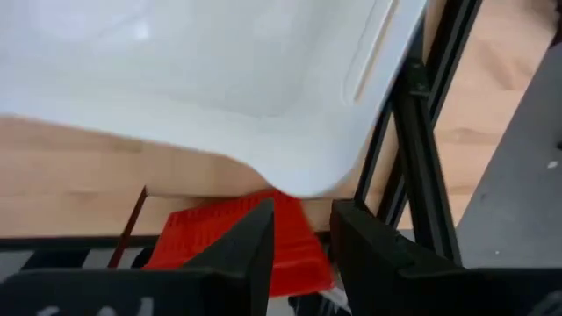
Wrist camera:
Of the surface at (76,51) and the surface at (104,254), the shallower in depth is the surface at (76,51).
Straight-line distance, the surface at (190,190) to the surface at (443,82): 0.262m.
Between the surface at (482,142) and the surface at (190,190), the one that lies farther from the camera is the surface at (482,142).
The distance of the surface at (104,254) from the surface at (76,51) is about 0.237m.
